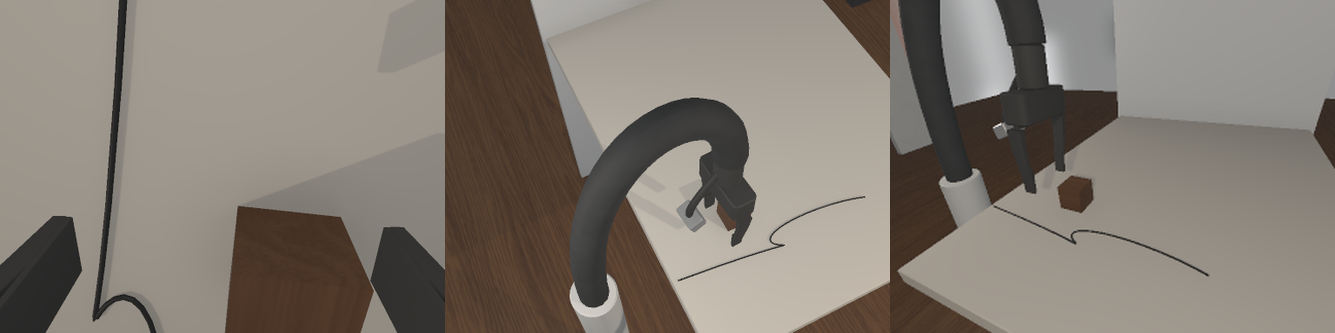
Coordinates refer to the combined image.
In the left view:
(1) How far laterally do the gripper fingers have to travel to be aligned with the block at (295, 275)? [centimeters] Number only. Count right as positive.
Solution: +2.4
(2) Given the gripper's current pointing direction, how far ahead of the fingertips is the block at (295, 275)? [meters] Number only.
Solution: 0.014
